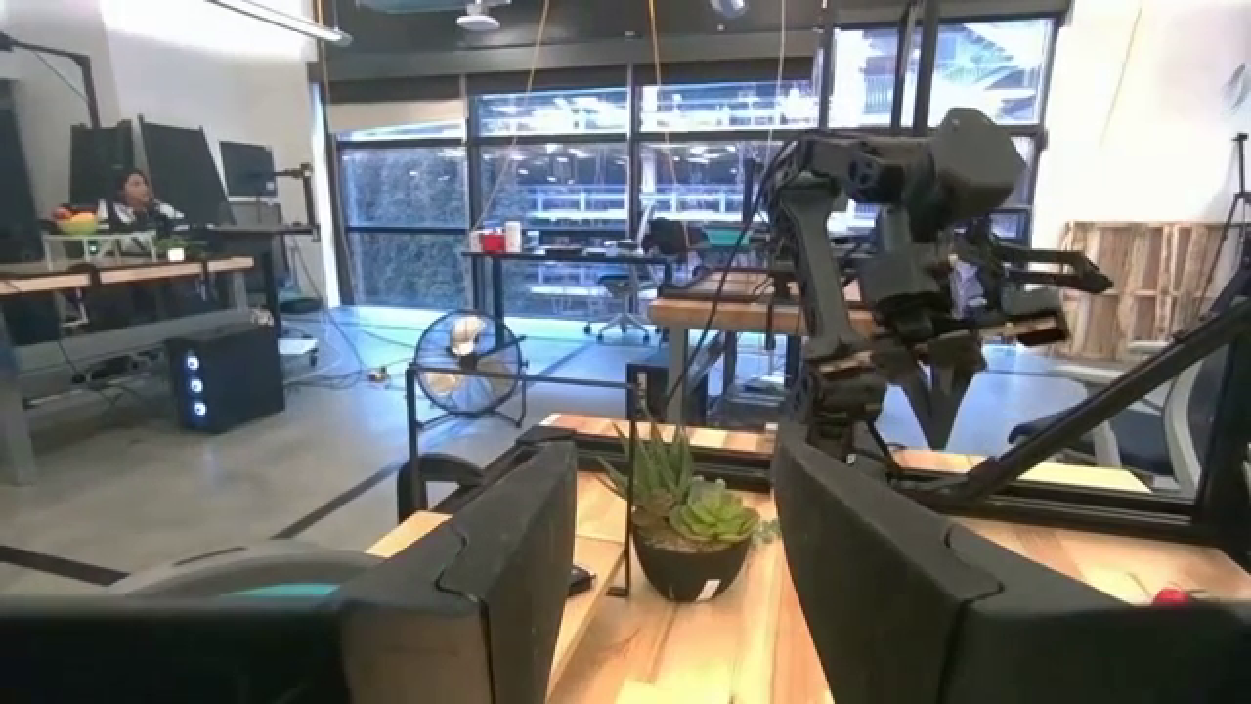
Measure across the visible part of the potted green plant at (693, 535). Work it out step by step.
Real span ≈ 11.7 cm
Opposite edges: (634, 472), (734, 579)
Span in pixels = √((734 - 634)² + (579 - 472)²) = 146 px
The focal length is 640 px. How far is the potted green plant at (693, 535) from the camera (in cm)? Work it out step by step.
Distance = focal length · real span / span in pixels = 640 · 11.7 / 146 = 51.3 cm
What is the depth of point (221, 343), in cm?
310.7
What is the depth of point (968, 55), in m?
3.765
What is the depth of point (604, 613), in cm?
50.3
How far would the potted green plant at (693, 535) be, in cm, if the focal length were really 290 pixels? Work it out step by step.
Distance = focal length · real span / span in pixels = 290 · 11.7 / 146 = 23.2 cm
